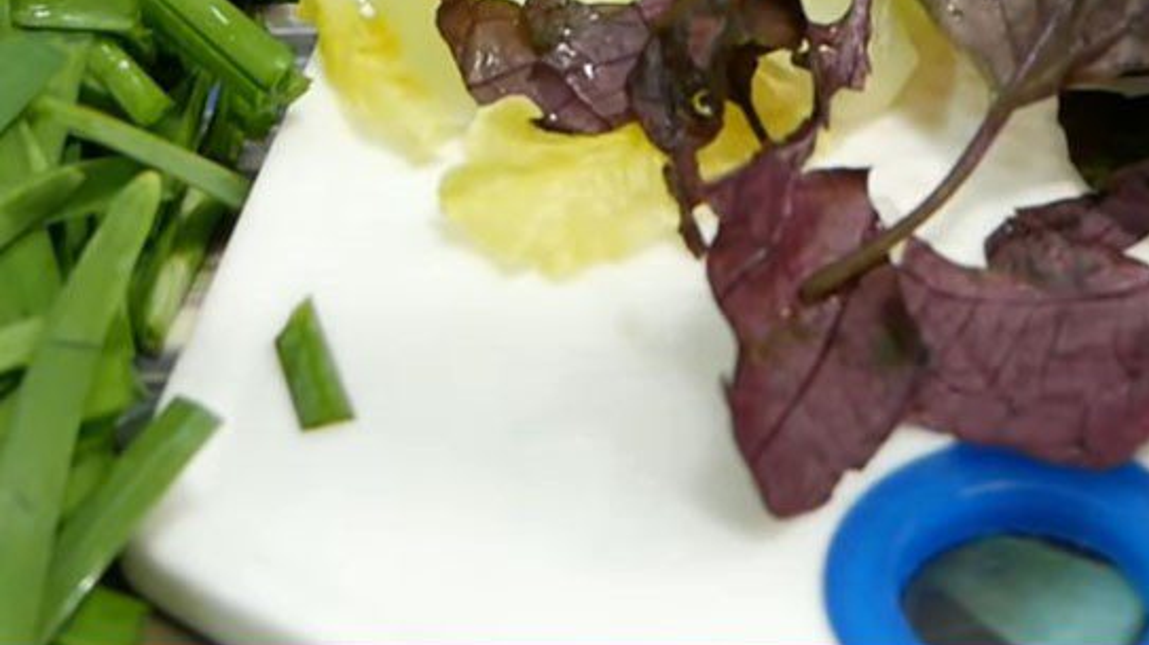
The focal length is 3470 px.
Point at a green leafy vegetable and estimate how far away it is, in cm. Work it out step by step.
Position in the image: (312, 371)
Edge pixels: (295, 309), (326, 426)
Size in the image = √((326 − 295)² + (426 − 309)²) = 121 px
Real size ≈ 1.5 cm
Depth = focal length × real size ÷ size in the image = 3470 × 1.5 ÷ 121 = 43.0 cm
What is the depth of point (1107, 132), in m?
0.465
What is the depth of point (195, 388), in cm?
44.7
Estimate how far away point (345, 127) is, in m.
0.478
